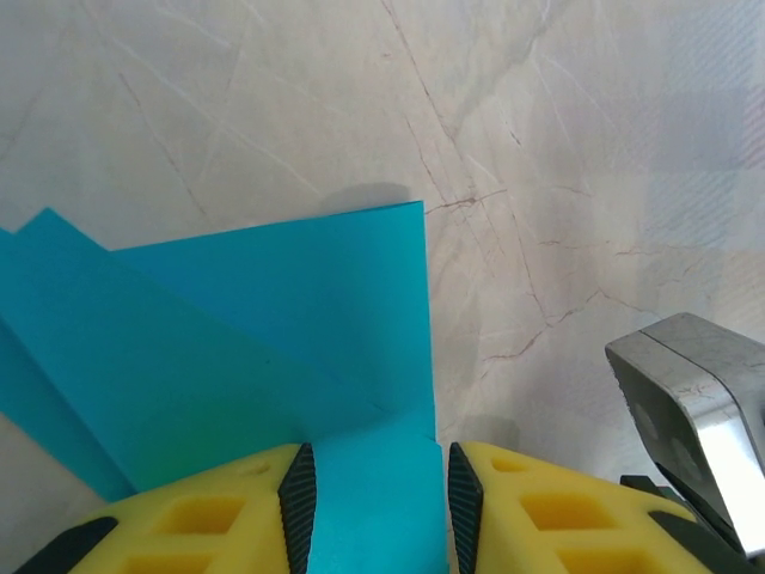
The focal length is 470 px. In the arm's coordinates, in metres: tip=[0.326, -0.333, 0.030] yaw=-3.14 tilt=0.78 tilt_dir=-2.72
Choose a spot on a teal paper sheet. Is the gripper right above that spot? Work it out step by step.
Teal paper sheet: at (328, 292)
Where the gripper would land: (345, 446)
Gap right in the picture: about -0.004 m
Gap up in the picture: about 0.035 m
Picture right, in the arm's axes = (cos(yaw), sin(yaw)) = (cos(-3.14), sin(-3.14)) = (-1.000, -0.002)
Picture up, in the arm's axes = (-sin(yaw), cos(yaw)) = (0.002, -1.000)
Move = gap right * picture right + gap up * picture up = -0.004 * (-1.000, -0.002) + 0.035 * (0.002, -1.000) = (0.004, -0.035) m
Goal = tip + move = (0.326, -0.333) + (0.004, -0.035) = (0.330, -0.368) m
Distance to move = sqrt(0.004^2 + (-0.035)^2) = 0.035 m
Lined up (within 0.02 m)? 0.035 >= 0.02, so no
